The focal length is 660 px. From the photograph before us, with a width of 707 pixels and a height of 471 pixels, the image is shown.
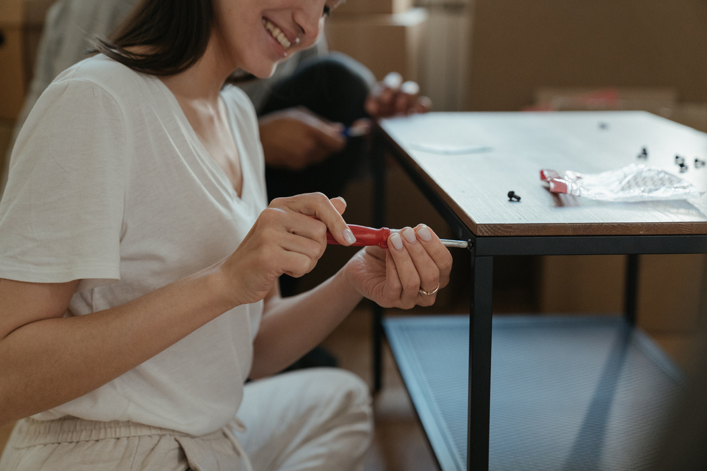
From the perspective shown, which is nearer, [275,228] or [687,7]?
[275,228]

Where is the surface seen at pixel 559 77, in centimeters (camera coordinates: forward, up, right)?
(183, 44, 57)

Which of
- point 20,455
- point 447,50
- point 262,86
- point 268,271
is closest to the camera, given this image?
point 268,271

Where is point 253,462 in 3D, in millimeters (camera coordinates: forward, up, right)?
(878, -302, -133)

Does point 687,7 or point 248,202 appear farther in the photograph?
point 687,7

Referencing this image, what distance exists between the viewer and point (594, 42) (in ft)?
5.92

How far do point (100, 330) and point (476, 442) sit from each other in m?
0.37

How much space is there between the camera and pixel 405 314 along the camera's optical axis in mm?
1896

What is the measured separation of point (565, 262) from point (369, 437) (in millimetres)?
930

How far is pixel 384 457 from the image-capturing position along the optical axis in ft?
4.09

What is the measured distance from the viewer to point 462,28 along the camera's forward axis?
199cm

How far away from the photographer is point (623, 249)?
580 mm

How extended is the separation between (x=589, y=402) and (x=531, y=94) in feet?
3.67

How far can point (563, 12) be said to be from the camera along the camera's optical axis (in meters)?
1.79

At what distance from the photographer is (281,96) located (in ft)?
4.92

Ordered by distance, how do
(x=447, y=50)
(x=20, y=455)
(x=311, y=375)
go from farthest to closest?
(x=447, y=50), (x=311, y=375), (x=20, y=455)

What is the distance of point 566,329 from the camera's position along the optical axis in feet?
4.25

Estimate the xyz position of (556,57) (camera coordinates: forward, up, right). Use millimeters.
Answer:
(1820, 490, 559)

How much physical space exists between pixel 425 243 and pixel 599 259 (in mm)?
1235

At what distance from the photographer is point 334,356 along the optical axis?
1.54 m

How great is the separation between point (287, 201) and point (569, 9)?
1487 millimetres

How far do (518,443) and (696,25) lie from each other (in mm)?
1427

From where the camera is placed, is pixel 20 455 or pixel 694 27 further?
pixel 694 27
